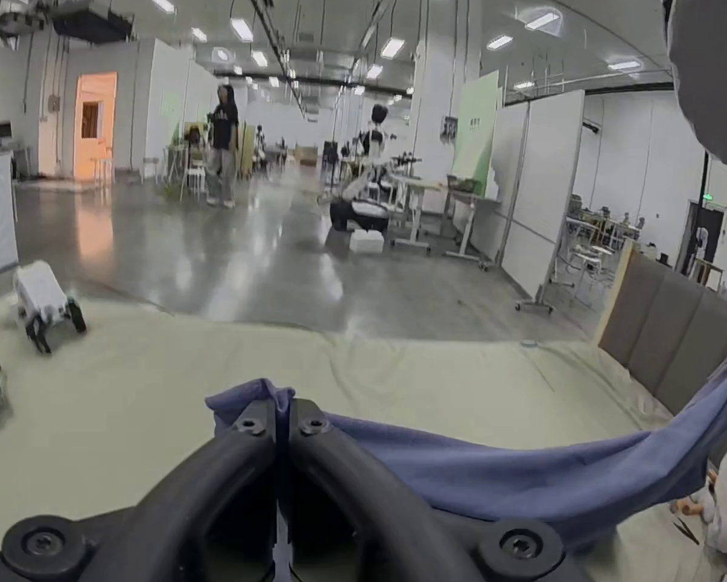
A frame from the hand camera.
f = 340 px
Query: How far is pixel 509,138 from where the picture was taken? I need it in m.
Result: 3.38 meters
Query: How far is pixel 487,130 from where the picture was taken? I need it in m.
Result: 3.47 meters
Query: How far is pixel 565,110 from where the picture was taken? I need it in m.
Result: 2.31 meters
Query: How far is pixel 561,208 from where the picture was taken? I need it in m.
Result: 2.44 meters
Query: How far is pixel 104,249 from where the picture was taken? I need it in m.
Result: 2.34 meters
Query: How far is pixel 477,6 from where the picture was taken? I need it in m.
Result: 4.65 meters
Query: What's the camera's distance to pixel 70,510? I need it in m.
Result: 0.28 meters
